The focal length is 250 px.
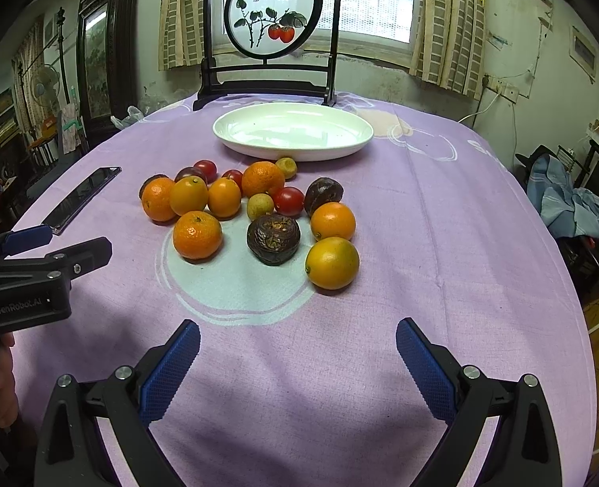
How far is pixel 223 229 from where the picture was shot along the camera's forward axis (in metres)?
0.226

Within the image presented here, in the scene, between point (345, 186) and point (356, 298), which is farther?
point (345, 186)

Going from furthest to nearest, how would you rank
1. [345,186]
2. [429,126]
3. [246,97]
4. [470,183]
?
[246,97] → [429,126] → [470,183] → [345,186]

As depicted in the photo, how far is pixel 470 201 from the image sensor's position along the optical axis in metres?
0.283

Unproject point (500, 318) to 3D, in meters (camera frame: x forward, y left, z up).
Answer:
(0.158, -0.181, -0.066)

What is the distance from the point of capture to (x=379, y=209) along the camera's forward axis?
0.847ft

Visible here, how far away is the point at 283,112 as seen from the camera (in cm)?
44.2

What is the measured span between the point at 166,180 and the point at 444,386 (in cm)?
26.6

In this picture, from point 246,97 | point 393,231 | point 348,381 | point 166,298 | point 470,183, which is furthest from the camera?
point 246,97

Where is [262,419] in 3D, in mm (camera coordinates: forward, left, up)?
(115, 21, -102)

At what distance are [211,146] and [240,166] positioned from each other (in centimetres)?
10.0

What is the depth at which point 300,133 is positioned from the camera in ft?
1.289

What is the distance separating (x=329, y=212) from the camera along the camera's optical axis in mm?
199

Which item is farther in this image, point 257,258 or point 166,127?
point 166,127

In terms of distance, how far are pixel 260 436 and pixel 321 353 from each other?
6.7 cm

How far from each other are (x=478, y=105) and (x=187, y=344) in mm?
1371

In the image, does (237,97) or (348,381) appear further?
(237,97)

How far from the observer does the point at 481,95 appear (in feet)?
2.483

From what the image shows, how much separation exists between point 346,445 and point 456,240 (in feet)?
0.736

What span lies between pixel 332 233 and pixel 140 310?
16.9 cm

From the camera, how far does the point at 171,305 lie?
0.164 metres

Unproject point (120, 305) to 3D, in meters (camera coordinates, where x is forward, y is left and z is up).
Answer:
(0.159, 0.149, -0.050)

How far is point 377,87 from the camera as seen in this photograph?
96.5 centimetres
